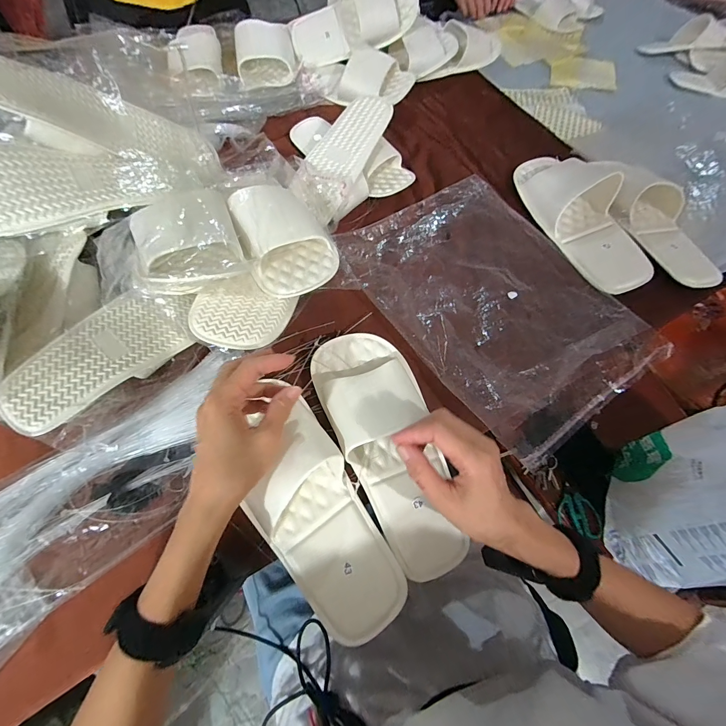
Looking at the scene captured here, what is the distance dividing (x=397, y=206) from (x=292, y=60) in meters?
0.398

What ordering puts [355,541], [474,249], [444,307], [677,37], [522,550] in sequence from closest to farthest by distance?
[522,550], [355,541], [444,307], [474,249], [677,37]

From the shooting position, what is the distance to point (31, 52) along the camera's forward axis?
0.418 metres

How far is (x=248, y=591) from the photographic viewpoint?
1.753 feet

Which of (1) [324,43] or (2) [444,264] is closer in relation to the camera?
(2) [444,264]

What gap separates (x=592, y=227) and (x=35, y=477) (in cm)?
76.9

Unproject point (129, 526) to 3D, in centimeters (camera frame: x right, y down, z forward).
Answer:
(-22.6, 15.8, 32.5)

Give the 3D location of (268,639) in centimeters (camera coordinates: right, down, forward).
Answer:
(-13.2, 38.6, 47.0)

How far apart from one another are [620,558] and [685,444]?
0.238m

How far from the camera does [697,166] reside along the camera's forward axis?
66.4 cm

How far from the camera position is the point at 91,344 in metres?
0.365

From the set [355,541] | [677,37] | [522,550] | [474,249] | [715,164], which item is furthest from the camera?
[677,37]

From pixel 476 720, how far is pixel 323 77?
3.096 ft

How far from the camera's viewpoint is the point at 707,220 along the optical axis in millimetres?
625

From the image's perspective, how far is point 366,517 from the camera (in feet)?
1.129

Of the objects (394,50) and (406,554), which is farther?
(394,50)

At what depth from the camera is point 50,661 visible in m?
0.300

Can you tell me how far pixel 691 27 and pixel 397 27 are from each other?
1.019m

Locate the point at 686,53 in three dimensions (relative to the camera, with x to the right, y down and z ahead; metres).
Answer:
(0.942, -0.902, 0.979)

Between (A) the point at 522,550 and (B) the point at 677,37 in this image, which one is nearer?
(A) the point at 522,550

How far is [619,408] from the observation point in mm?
783

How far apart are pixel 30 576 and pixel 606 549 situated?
34.23 inches

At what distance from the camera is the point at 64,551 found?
0.314 meters
